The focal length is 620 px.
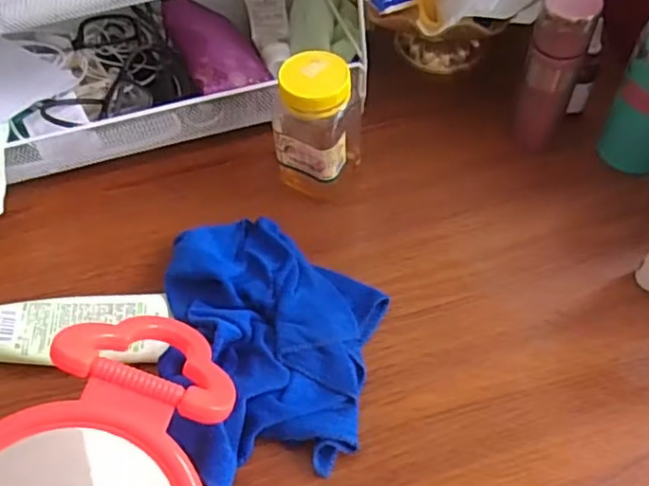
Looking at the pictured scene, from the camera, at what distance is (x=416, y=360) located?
1.492ft

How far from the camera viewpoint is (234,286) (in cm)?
46.4

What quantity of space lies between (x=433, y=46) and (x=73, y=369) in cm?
46.1

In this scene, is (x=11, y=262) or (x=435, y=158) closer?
(x=11, y=262)

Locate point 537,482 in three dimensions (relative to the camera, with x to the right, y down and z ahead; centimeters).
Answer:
(13.8, 15.5, 40.3)

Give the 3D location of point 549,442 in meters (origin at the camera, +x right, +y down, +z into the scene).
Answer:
(0.151, 0.134, 0.419)

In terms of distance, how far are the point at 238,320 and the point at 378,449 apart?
131 millimetres

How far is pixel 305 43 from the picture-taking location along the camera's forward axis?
1.967 ft

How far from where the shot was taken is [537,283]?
1.615 ft

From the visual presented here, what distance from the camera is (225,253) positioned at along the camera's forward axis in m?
0.49

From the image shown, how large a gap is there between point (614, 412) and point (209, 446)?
0.901ft

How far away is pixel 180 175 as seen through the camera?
0.57 metres

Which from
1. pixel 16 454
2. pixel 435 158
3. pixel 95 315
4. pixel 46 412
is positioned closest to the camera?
pixel 46 412

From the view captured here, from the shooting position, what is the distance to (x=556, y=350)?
45.8cm

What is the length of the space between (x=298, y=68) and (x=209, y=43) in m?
0.15

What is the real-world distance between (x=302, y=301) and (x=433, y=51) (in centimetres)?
31.7

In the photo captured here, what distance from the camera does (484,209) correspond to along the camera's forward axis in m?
0.54

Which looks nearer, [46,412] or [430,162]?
[46,412]

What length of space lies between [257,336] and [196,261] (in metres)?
0.08

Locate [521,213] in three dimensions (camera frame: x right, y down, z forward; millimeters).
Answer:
(171, -26, 541)

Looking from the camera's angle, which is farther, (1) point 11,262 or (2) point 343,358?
(1) point 11,262

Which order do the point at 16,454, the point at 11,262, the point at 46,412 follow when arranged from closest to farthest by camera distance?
the point at 46,412 < the point at 16,454 < the point at 11,262

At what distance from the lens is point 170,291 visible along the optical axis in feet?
1.57
